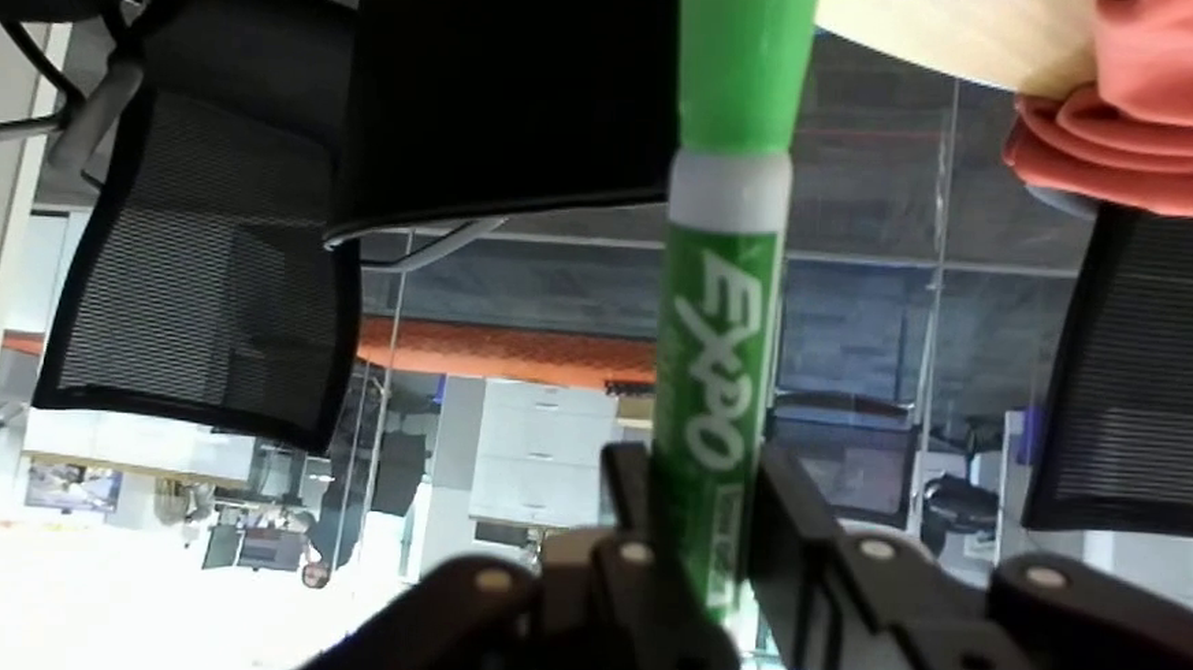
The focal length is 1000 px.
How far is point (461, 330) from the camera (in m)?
4.498
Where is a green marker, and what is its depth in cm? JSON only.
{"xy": [750, 0], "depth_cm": 12.3}
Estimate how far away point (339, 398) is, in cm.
170.8
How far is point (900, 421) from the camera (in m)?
3.873
